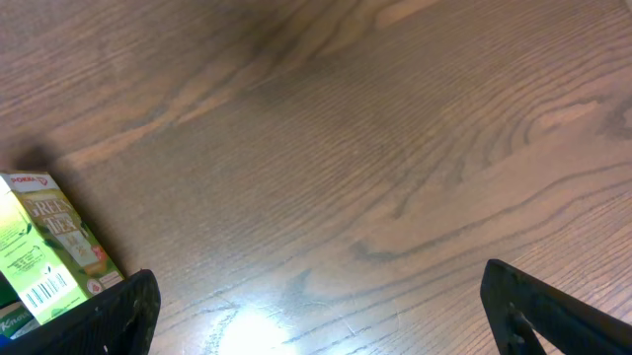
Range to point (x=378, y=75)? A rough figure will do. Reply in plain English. By my estimate, point (x=378, y=75) is 13 inches from the camera.
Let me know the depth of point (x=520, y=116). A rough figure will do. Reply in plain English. The camera is separated from point (x=520, y=116) by 13 inches.
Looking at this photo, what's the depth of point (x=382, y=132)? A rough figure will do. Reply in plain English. Looking through the camera, point (x=382, y=132) is about 13 inches away.
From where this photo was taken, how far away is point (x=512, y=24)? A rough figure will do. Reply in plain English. Relative to the camera, point (x=512, y=24) sits at a depth of 14 inches.
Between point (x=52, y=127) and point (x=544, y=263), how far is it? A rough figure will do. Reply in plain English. Measured in 3D, the distance from point (x=544, y=263) to point (x=52, y=127) is 20 inches.
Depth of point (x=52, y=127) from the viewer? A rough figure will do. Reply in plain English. The z-distance from the camera to point (x=52, y=127) is 11 inches.
